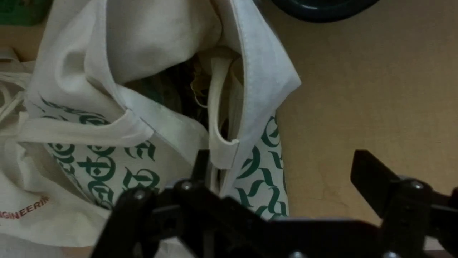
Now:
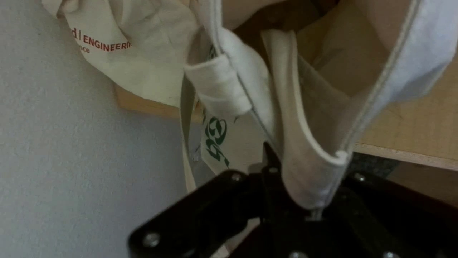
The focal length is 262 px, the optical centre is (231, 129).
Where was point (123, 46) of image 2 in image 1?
[36, 206]
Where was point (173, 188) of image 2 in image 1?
out of view
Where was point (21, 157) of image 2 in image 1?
out of view
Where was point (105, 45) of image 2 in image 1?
[13, 213]
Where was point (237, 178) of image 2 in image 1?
on the gripper
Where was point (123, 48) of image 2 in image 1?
[37, 208]
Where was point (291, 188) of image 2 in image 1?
on the gripper
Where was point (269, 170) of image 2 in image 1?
on the gripper
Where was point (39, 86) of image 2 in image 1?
out of view
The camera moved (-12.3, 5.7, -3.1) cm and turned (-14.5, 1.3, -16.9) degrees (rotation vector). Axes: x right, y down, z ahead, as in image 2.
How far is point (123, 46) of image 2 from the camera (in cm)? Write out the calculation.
Match in image 1: (36, 206)
Lens distortion: small
Without the rotation = (36, 206) rotated by (14.5, -1.3, 16.9) degrees = (25, 79)
Shift in x = 25 − 123 = -98 px
Pixels from centre = 25 − 231 = -206 px
Depth = (focal length × move right − pixels from centre × move ahead) / shift = (262 × (-12.3) − (-206) × (-3.1)) / (-98) = (-3222.6 − 638.6) / (-98) = -3861.2 / (-98) = 39.4 cm
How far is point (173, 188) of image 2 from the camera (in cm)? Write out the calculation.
Match in image 1: out of view, so can't triangulate
Estimated depth ≈ 86.9 cm
